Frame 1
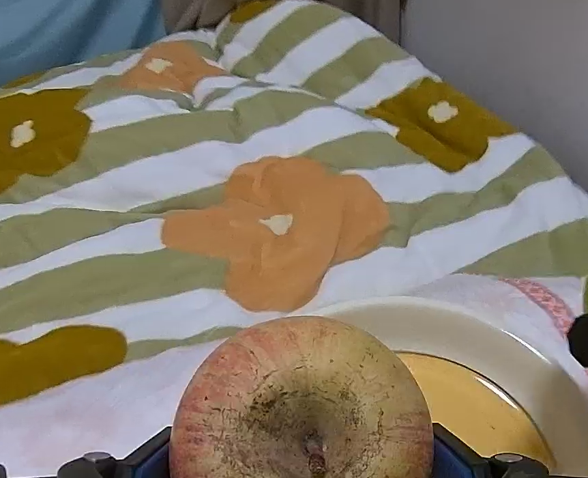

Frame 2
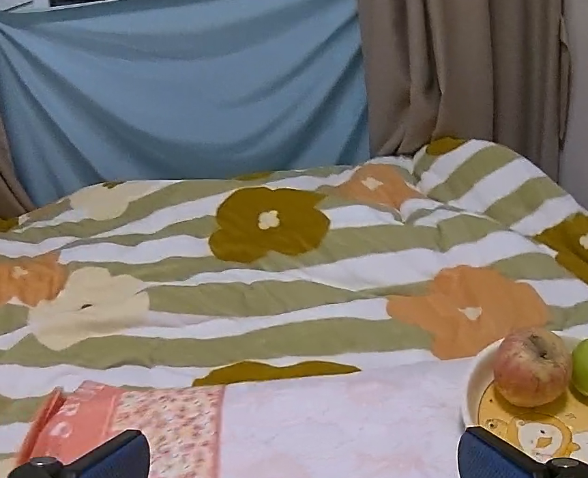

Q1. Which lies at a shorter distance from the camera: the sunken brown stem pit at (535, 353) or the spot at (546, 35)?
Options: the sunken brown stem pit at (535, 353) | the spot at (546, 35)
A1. the sunken brown stem pit at (535, 353)

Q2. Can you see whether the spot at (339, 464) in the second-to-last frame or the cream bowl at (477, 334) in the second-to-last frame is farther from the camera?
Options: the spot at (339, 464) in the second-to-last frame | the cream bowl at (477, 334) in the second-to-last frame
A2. the cream bowl at (477, 334) in the second-to-last frame

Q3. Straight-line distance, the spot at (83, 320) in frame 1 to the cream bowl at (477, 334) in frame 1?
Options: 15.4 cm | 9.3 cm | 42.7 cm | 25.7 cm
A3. 42.7 cm

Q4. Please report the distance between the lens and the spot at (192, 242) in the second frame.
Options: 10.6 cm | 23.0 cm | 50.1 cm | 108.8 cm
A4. 108.8 cm

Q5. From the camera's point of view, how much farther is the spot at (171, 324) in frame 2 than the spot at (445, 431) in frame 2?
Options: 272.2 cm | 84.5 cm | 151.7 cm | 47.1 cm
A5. 47.1 cm

